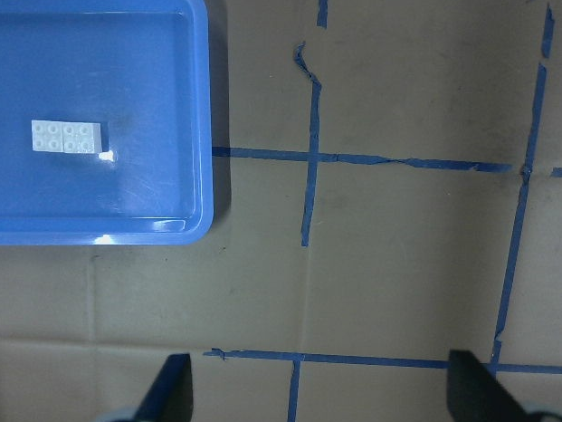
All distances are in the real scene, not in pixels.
Measured point to point, the spot at pixel (402, 321) and the spot at pixel (126, 134) are 38.1 cm apart.
Straight-line distance, the spot at pixel (291, 118) to the spot at pixel (2, 410): 50.6 cm.
The depth of the spot at pixel (402, 321) is 49.8 cm.
Between the spot at pixel (2, 410) and the spot at pixel (291, 118), the object deeper in the scene is the spot at pixel (2, 410).
The estimated distance from the spot at pixel (240, 117) to the spot at pixel (468, 53) is 25.1 cm.
